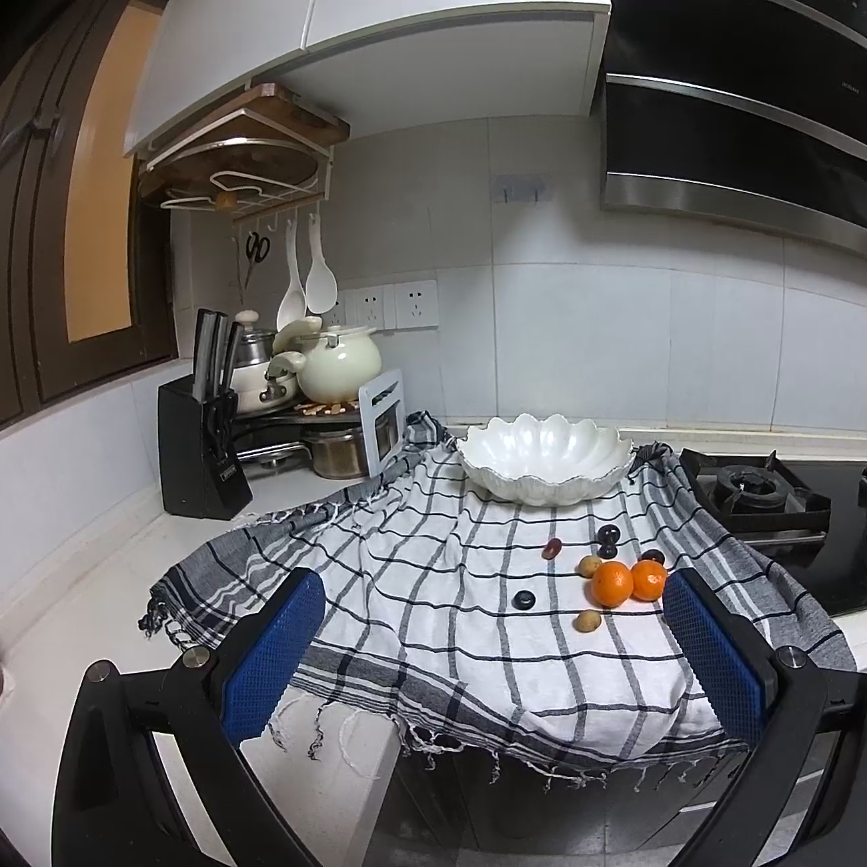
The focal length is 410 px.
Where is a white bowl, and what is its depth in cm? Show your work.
Position in the image: (555, 461)
Edges: (462, 458), (631, 462)
Size in the image = √((631 - 462)² + (462 - 458)²) = 169 px
Actual size ≈ 26.9 cm
Depth = focal length × actual size / size in the image = 410 × 26.9 / 169 = 65.3 cm
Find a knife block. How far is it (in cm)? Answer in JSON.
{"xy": [203, 483], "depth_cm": 52.6}
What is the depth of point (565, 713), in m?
0.272
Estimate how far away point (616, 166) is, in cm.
49.5
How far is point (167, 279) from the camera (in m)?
0.587
